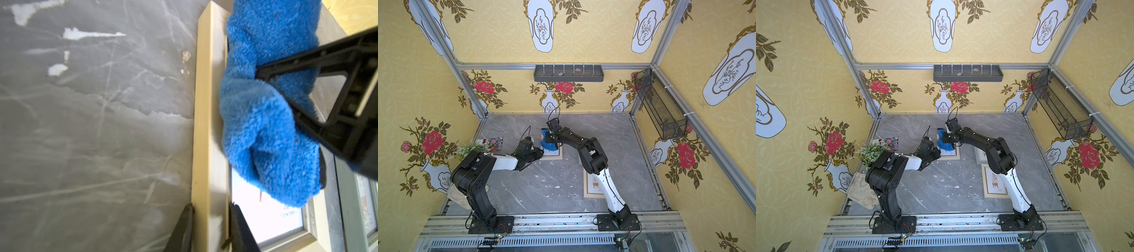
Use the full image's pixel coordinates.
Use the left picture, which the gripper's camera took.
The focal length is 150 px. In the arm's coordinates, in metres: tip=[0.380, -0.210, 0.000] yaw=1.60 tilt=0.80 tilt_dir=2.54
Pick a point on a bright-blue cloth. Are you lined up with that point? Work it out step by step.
Bright-blue cloth: at (258, 120)
Where the gripper would land if lowered straight down: (206, 214)
Offset right in the picture ~ 0.009 m
Offset up in the picture ~ 0.052 m
Picture right, in the arm's axes = (cos(yaw), sin(yaw)) = (cos(1.60), sin(1.60)) = (-0.029, 1.000)
Picture up, in the arm's axes = (-sin(yaw), cos(yaw)) = (-1.000, -0.029)
Move = offset right * picture right + offset up * picture up = 0.009 * (-0.029, 1.000) + 0.052 * (-1.000, -0.029) = (-0.052, 0.007) m
New position = tip + move = (0.380, -0.210) + (-0.052, 0.007) = (0.328, -0.203) m
Length of the move = sqrt((-0.052)**2 + 0.007**2) = 0.052 m
Lined up (within 0.02 m)? 0.052 >= 0.02, so no
